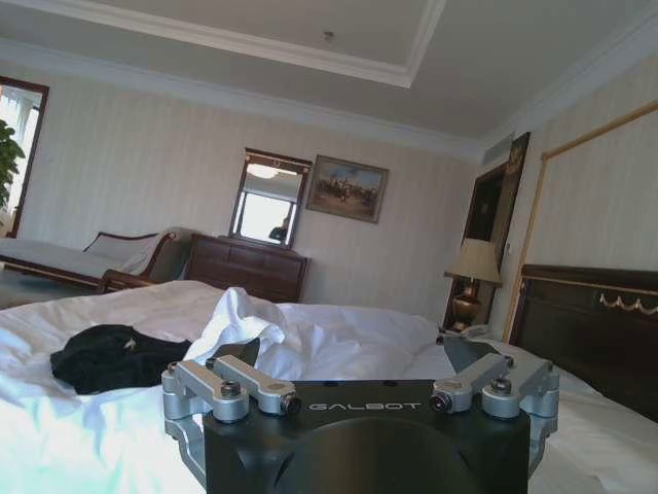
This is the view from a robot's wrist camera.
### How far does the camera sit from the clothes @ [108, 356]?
I'd say 35.8 in.

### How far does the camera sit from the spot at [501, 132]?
I'd say 145.0 in.

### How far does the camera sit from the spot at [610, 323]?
I'd say 67.1 in.

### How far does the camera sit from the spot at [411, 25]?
I'd say 104.6 in.

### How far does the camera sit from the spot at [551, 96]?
I'd say 111.8 in.

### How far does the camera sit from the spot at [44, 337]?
I'd say 40.5 in.

